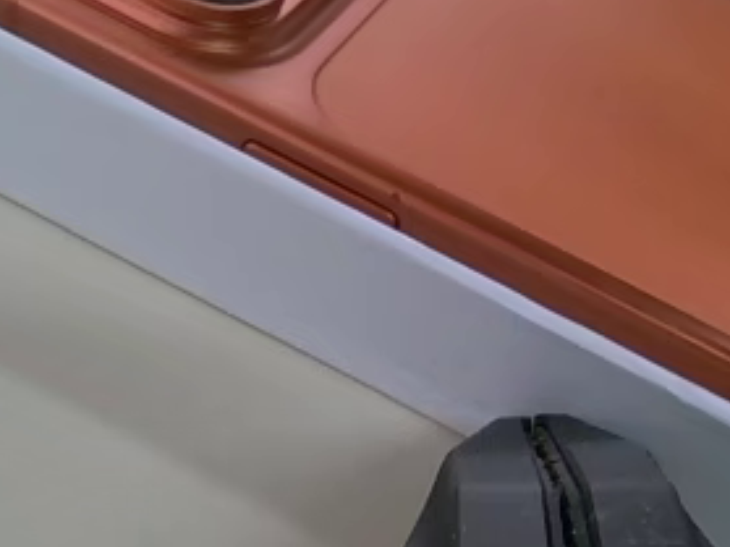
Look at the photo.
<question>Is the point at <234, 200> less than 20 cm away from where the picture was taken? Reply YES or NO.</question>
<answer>YES</answer>
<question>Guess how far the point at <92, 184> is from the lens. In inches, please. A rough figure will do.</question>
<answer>4 in from the camera.</answer>
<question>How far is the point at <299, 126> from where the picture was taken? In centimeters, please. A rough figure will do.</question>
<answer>Maybe 10 cm.</answer>
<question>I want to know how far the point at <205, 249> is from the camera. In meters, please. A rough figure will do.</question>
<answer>Around 0.11 m.</answer>
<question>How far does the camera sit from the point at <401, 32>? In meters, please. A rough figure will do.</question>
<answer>The point at <401, 32> sits about 0.12 m away.</answer>
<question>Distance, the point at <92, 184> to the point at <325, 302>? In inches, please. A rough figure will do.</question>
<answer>Somewhere around 1 in.</answer>
